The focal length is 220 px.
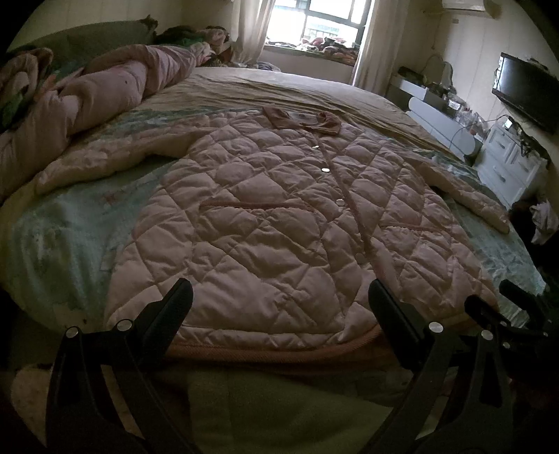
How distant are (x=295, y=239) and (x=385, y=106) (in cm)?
134.3

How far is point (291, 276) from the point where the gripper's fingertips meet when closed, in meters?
0.043

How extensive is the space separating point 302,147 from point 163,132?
0.309 metres

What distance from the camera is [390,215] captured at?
24.7cm

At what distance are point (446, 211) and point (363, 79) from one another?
8.768 feet

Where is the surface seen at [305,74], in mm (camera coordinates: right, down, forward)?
(337, -1899, 2269)

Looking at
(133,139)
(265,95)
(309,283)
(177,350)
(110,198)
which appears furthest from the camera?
(265,95)

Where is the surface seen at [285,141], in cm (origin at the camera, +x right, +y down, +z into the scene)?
(1.3, -14.6, 36.8)

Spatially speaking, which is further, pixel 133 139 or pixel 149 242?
pixel 133 139

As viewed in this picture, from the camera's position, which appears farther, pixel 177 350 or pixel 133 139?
pixel 133 139

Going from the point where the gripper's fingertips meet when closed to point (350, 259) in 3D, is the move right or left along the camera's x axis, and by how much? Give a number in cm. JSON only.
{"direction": "right", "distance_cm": 6.7}

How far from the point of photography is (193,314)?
0.138 metres

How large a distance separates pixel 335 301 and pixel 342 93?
127.1 cm

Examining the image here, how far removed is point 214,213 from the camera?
8.21 inches

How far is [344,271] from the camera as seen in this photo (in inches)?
7.13

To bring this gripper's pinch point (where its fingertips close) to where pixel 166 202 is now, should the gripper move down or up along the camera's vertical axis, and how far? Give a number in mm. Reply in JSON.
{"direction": "up", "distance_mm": 57}

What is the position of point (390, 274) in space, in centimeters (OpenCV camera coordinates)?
(10.7, 5.0, 18.1)

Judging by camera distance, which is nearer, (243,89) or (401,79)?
(243,89)

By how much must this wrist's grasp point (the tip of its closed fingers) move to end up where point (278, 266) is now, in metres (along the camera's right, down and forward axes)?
(0.000, 0.002, 0.046)

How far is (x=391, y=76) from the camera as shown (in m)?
2.053

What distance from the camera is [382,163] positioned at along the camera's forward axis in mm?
362

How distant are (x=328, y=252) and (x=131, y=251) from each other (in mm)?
190

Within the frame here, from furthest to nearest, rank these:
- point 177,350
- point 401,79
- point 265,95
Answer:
1. point 401,79
2. point 265,95
3. point 177,350

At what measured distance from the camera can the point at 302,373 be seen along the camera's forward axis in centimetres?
13.8

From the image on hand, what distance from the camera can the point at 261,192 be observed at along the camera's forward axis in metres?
0.244

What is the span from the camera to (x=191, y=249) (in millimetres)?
179

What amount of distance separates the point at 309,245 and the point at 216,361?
12.8 cm
